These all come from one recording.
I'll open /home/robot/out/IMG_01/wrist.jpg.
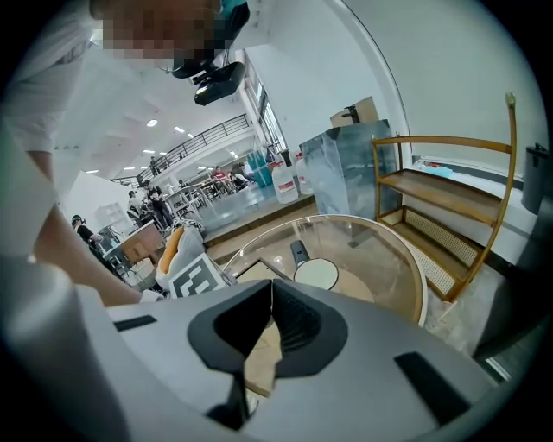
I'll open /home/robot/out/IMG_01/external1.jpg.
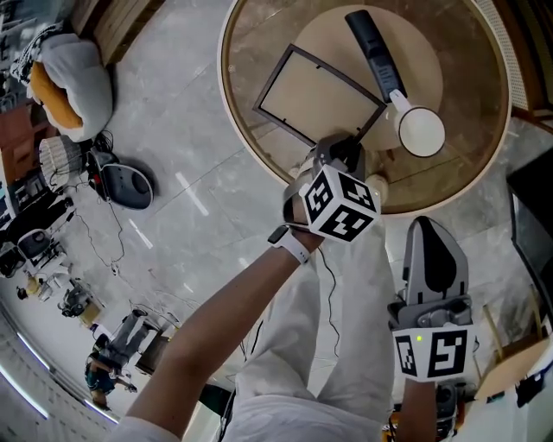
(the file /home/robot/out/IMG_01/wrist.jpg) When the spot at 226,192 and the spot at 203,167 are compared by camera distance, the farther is the spot at 203,167.
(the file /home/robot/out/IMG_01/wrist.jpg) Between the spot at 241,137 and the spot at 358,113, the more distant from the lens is the spot at 241,137.
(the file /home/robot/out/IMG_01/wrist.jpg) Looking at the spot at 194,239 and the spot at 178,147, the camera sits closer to the spot at 194,239.
